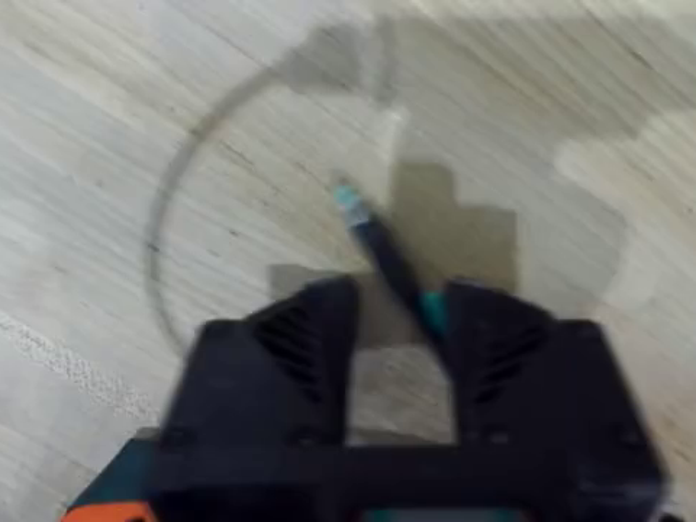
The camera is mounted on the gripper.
The spot at 608,302 lies at roughly 20.3 cm from the camera.
The z-distance from the camera to the black pen at 390,268 is 19.9 cm.
The front-to-back separation from the spot at 647,97 back to the spot at 692,450 is 3.7 cm.
The camera sees the spot at 516,213 at a depth of 19.6 cm.
